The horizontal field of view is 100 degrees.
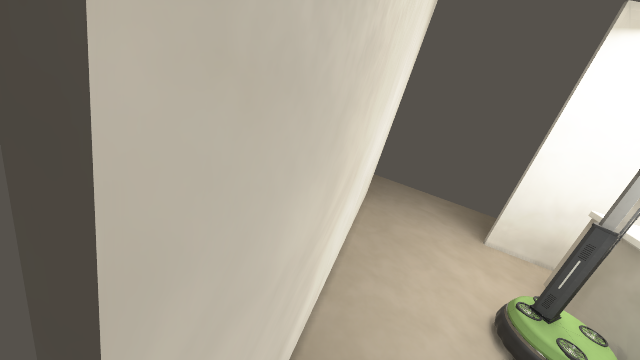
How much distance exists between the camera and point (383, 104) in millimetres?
1110

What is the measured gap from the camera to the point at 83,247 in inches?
4.35

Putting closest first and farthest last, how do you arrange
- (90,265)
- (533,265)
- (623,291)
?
(90,265)
(623,291)
(533,265)

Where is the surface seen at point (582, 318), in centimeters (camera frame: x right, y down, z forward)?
(184.8, 97.5, 191.0)

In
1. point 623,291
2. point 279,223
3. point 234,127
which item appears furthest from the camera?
point 623,291

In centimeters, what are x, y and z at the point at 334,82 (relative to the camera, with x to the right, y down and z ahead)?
(1.8, -12.1, 33.7)

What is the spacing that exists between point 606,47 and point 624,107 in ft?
1.73

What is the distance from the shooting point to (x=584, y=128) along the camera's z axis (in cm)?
241.2

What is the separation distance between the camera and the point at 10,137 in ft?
0.34

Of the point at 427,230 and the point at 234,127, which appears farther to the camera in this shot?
the point at 427,230

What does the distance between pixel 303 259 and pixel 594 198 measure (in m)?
3.24

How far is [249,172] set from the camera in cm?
20.8

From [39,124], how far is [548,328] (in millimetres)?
2224

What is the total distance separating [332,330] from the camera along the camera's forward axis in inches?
57.14

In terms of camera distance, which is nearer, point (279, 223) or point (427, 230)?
point (279, 223)

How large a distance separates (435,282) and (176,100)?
234.0cm

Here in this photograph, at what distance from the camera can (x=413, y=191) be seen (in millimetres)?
3994

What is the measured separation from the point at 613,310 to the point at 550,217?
45.18 inches

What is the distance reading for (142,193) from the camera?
0.12 meters

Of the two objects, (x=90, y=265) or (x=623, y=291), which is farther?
(x=623, y=291)

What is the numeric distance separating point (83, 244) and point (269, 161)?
0.470 ft

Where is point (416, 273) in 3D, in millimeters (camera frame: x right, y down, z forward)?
(758, 735, 2132)

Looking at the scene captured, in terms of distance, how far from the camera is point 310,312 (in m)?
1.48
